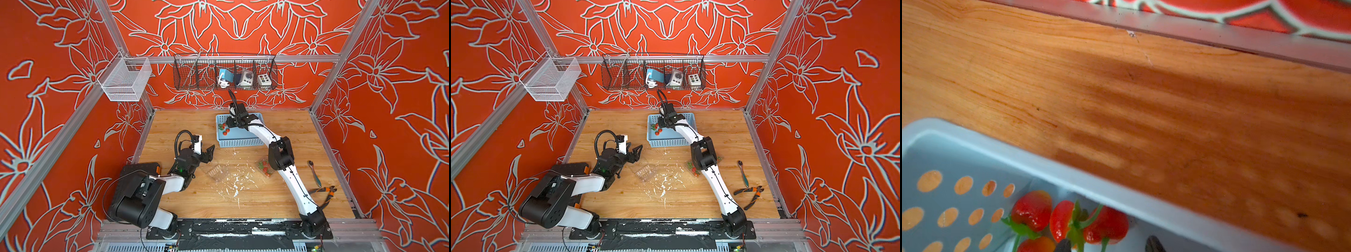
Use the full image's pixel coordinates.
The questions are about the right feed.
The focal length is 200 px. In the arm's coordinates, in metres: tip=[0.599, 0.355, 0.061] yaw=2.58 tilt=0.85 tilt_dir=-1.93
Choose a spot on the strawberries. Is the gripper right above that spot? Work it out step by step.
Strawberries: at (1032, 210)
Going straight down, the gripper lands at: (1120, 243)
Offset right in the picture ≈ -0.054 m
Offset up in the picture ≈ 0.016 m
Picture right, in the arm's axes = (cos(yaw), sin(yaw)) = (cos(2.58), sin(2.58)) = (-0.846, 0.533)
Picture up, in the arm's axes = (-sin(yaw), cos(yaw)) = (-0.533, -0.846)
Move = offset right × picture right + offset up × picture up = -0.054 × (-0.846, 0.533) + 0.016 × (-0.533, -0.846) = (0.037, -0.042) m
Target = tip + move = (0.599, 0.355) + (0.037, -0.042) = (0.636, 0.313) m
Distance to move = √(0.037² + (-0.042)²) = 0.056 m
Lined up (within 0.02 m)? 0.056 ≥ 0.02, so no
